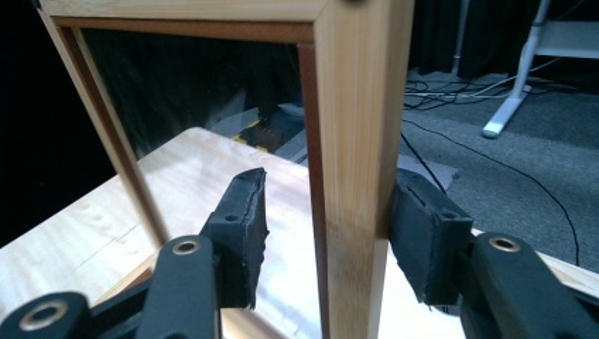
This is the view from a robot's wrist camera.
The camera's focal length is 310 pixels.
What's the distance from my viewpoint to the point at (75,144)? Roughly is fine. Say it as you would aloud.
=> One thousand seventy-five millimetres
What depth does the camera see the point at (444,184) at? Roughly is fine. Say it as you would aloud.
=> One thousand two hundred fifty-four millimetres
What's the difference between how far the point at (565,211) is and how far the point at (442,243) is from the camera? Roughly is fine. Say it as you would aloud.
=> Nine hundred eighty-seven millimetres
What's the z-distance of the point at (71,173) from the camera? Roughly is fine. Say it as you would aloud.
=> One thousand ninety-one millimetres
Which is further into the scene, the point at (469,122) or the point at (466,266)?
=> The point at (469,122)
